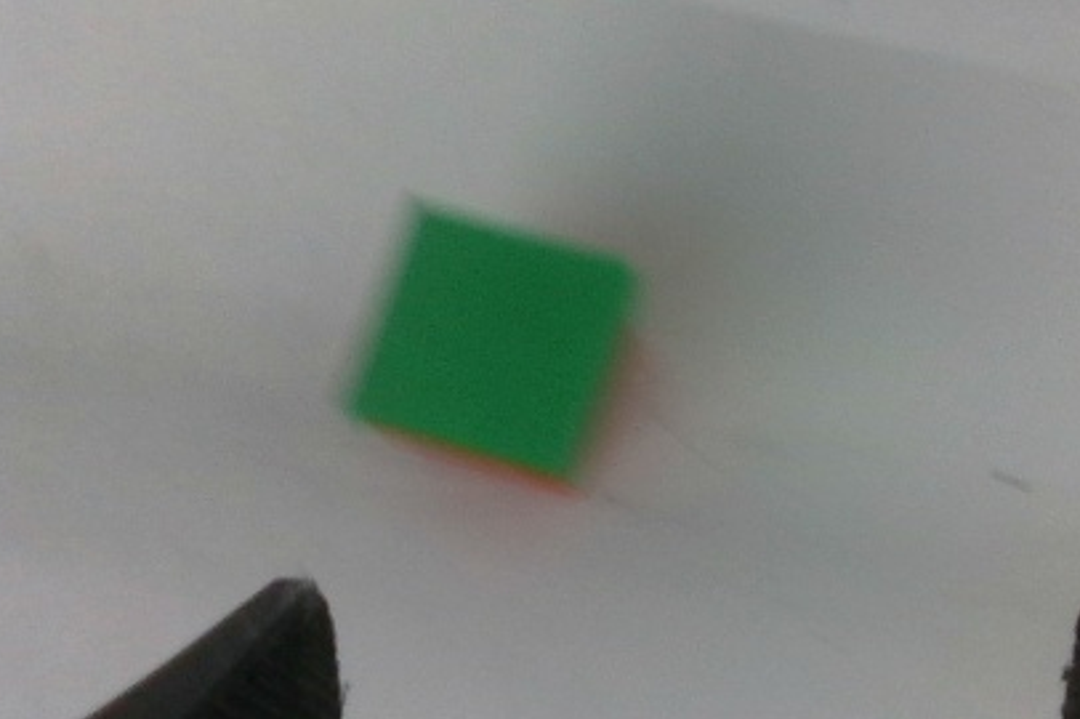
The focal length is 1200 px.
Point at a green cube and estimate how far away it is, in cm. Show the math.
Location: (496, 342)
Edge pixels: (461, 450), (529, 235)
Apparent size = sqrt((529 - 461)^2 + (450 - 235)^2) = 225 px
Actual size: about 4.8 cm
Depth = focal length * actual size / apparent size = 1200 * 4.8 / 225 = 25.6 cm
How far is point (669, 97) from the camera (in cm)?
36.8
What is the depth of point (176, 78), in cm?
37.2
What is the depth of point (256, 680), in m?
0.096
